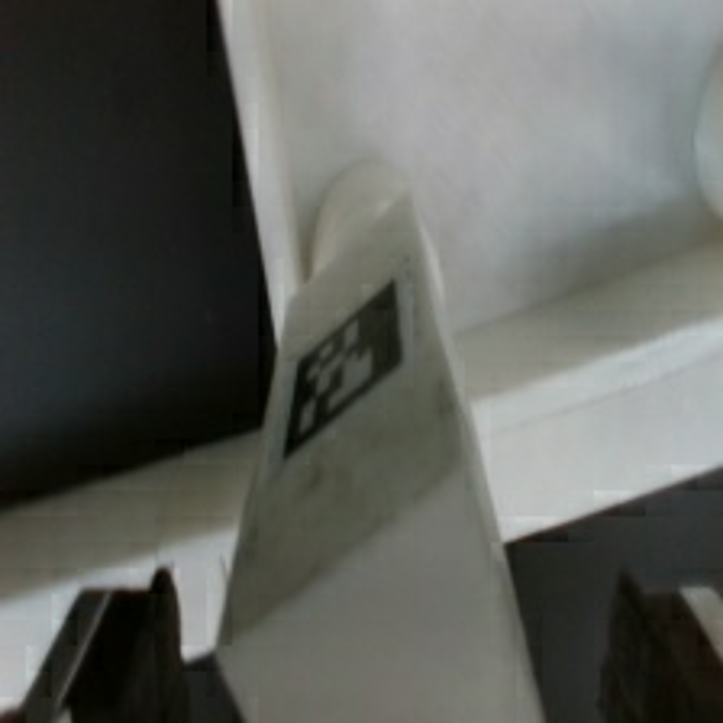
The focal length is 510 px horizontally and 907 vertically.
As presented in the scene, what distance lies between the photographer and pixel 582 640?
19.4 centimetres

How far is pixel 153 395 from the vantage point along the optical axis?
6.08 inches

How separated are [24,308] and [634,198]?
0.178 meters

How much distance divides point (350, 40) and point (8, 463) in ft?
0.409

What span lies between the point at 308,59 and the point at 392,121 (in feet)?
0.080

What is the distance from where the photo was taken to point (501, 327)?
15.6 centimetres

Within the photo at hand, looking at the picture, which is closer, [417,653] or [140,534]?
[417,653]

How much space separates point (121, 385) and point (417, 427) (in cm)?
11.4

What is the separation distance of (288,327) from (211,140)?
0.049 m

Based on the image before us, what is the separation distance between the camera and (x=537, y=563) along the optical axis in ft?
0.601

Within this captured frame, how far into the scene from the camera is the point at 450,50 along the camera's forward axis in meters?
0.138

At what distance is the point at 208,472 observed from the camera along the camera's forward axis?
15.3 cm

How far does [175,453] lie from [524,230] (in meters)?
0.114

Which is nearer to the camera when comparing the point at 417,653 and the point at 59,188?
the point at 417,653

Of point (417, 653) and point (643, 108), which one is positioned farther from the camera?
point (643, 108)

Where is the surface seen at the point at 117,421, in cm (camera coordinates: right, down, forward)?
(-7.5, 1.1, 15.5)

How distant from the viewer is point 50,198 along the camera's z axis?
0.455 feet

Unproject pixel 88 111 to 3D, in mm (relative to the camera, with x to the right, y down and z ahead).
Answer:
(-73, -36, 135)

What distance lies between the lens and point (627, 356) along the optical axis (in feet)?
0.441

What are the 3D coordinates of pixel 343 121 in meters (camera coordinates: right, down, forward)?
(-0.006, -0.036, 0.140)

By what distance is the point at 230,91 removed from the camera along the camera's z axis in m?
0.137
